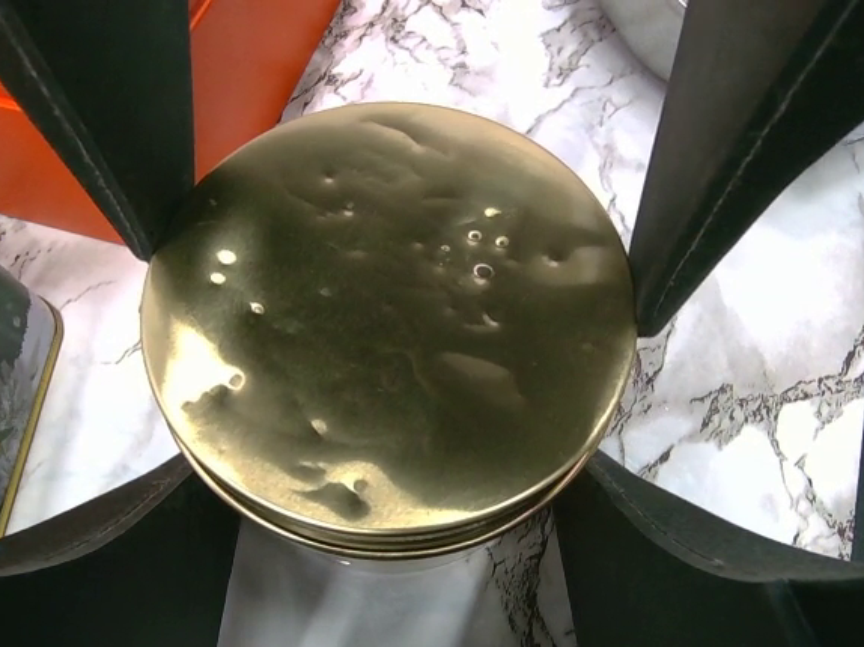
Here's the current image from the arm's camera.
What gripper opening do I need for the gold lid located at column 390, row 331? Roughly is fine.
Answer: 79 millimetres.
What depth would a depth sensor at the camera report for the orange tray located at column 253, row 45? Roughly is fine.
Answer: 172 millimetres.
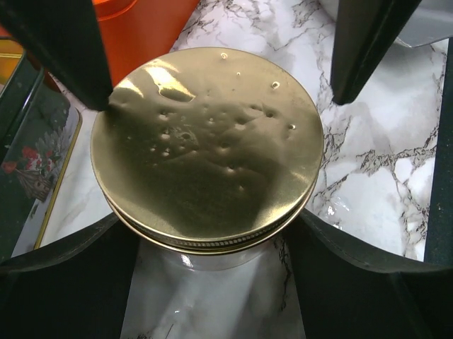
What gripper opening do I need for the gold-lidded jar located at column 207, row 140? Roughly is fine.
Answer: 77 millimetres.
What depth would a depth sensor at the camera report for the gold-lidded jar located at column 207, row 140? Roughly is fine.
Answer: 94 millimetres.
